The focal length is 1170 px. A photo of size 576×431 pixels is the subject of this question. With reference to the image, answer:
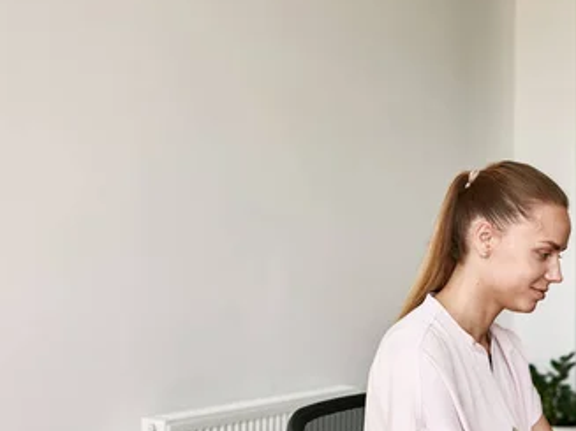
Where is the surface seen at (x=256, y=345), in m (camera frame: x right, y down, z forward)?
(-0.10, 0.43, 3.89)

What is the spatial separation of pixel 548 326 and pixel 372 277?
1.31 meters

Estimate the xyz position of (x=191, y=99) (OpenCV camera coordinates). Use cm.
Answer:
(-30, -36, 365)

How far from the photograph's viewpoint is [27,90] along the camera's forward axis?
315 centimetres

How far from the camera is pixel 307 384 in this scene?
13.5ft

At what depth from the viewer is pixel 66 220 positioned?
3245 mm

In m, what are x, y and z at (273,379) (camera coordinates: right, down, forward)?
(-0.05, 0.55, 3.97)

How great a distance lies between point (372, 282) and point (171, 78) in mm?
1284

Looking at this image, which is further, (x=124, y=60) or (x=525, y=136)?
(x=525, y=136)

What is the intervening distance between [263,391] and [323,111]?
3.33ft

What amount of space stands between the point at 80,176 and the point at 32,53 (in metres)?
0.36

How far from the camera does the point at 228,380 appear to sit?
12.4 ft

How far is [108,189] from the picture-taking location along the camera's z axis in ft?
11.1

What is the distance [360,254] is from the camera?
4.38 meters

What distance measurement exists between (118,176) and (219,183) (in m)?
0.44

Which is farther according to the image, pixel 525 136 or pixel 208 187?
pixel 525 136

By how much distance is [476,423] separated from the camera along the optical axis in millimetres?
2052

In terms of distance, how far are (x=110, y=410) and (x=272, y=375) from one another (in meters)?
0.74

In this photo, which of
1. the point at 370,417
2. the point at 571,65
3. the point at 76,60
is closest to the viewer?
the point at 370,417

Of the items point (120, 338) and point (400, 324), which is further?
point (120, 338)

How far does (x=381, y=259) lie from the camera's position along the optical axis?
4499mm

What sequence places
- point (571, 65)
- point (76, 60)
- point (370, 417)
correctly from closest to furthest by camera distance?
point (370, 417), point (76, 60), point (571, 65)

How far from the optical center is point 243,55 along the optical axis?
12.6 ft
